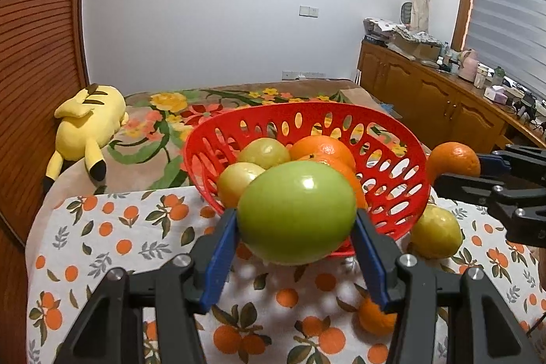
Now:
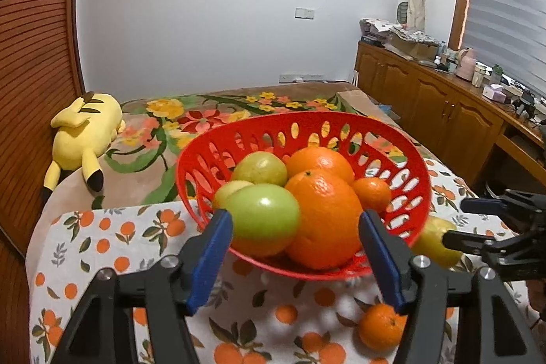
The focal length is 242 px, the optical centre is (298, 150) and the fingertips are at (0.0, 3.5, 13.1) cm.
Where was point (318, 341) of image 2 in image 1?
[318, 325]
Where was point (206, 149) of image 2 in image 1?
[212, 134]
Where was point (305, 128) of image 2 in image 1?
[309, 118]
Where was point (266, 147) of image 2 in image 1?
[270, 134]
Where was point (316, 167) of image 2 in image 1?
[319, 153]
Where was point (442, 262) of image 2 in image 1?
[441, 250]
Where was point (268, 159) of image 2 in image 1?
[272, 145]
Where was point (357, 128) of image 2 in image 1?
[359, 119]
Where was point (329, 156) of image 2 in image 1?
[332, 143]
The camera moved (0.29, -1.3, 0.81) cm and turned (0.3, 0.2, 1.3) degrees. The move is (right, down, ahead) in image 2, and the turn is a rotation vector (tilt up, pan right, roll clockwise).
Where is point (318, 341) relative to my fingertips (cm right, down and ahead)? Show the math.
Match in image 1: (318, 325)
Lens distortion: too large to triangulate
Depth by eye: about 16.6 cm
Right of the camera: about 1.8 cm
Down from the camera: about 17.0 cm
From the fingertips = (right, down, depth) - fingertips = (1.8, 17.0, 16.6) - (0.0, 3.5, 13.1) = (1.8, 13.5, 3.5) cm
Between the fingers? no
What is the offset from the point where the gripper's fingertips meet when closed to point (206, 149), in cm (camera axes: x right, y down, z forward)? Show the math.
Match in image 1: (212, 134)
Lens distortion: small
With the camera's turn undone = (212, 134) rotated by (-0.3, -0.2, -1.3) degrees = (211, 137)
Disparity in y = 137 - 149 = -12 px
Pixels from centre = 137 - 150 = -13 px
Depth = (focal length * move down - pixels from centre * move ahead) / disparity = (242 * (-1.3) - (-13) * 0.81) / (-12) = (-314.6 - (-10.53)) / (-12) = -304.07 / (-12) = 25.3 cm
Right of the camera: about -10.1 cm
Down from the camera: about -0.2 cm
From the fingertips = (right, down, depth) - fingertips = (-10.1, -0.2, 25.3) - (0.0, 3.5, 13.1) = (-10.1, -3.7, 12.2) cm
Between the fingers? no
